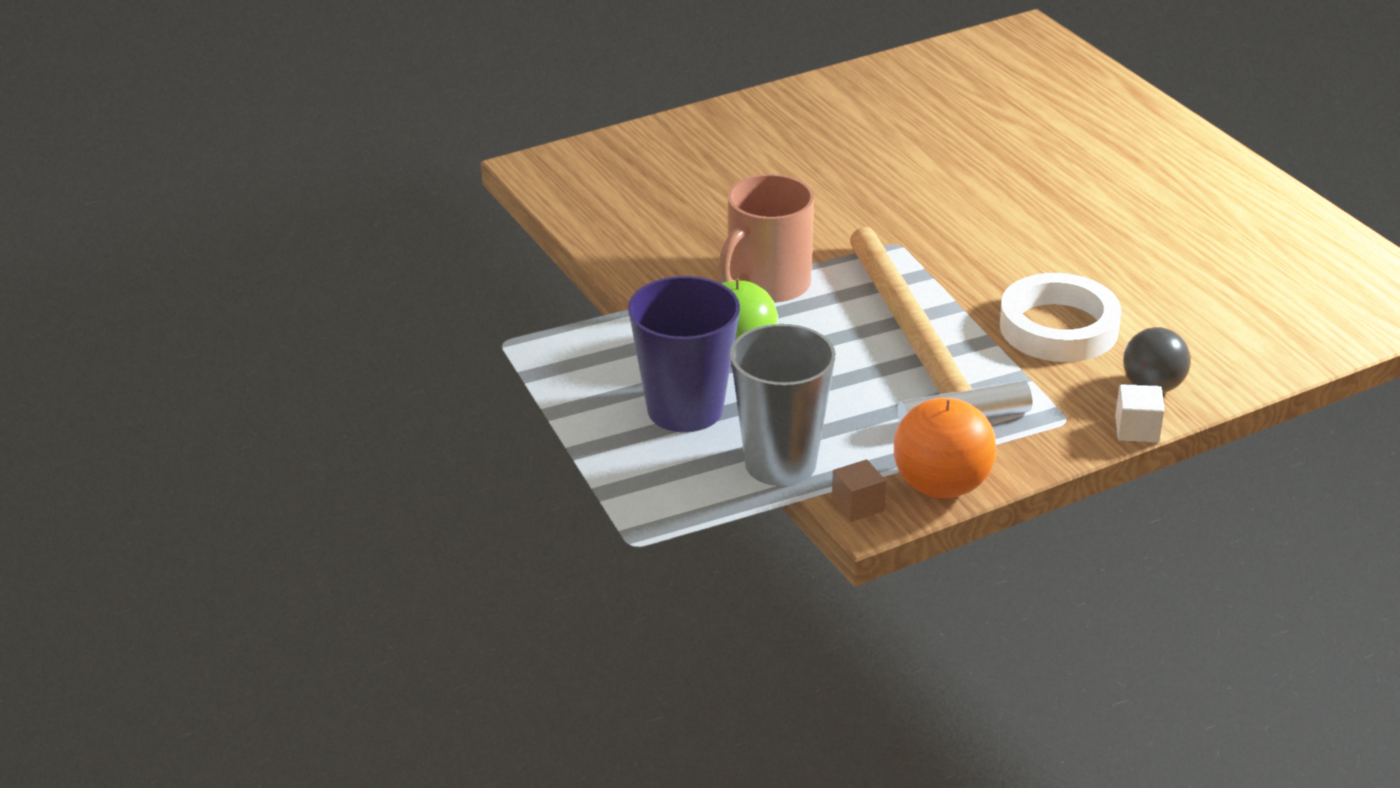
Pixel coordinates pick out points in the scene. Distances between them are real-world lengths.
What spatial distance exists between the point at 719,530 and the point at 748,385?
44.20 inches

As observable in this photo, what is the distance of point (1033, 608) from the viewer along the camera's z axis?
2677 millimetres

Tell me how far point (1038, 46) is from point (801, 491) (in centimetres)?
82.1

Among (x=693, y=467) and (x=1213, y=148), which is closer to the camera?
(x=693, y=467)

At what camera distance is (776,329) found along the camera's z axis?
5.723 feet

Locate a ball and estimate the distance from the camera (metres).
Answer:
(1157,359), 1.815 metres

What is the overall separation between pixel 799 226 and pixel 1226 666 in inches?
38.51

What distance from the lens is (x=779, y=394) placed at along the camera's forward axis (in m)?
1.686

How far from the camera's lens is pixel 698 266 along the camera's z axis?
2.017 meters

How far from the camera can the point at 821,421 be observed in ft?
5.676

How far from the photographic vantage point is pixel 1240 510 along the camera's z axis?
282.7 cm

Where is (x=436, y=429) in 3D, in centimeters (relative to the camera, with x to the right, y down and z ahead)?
(-36.2, 4.9, 297.8)

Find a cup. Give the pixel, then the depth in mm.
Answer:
(684, 363), 1758 mm

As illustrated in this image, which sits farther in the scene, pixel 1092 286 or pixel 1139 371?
pixel 1092 286

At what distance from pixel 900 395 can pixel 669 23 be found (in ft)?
7.293

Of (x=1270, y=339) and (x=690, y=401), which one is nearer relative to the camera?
(x=690, y=401)

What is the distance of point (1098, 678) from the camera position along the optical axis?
257.7 cm

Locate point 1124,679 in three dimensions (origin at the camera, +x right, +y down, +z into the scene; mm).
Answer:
(504, 339, 2576)

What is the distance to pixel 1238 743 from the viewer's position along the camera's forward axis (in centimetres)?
249.0
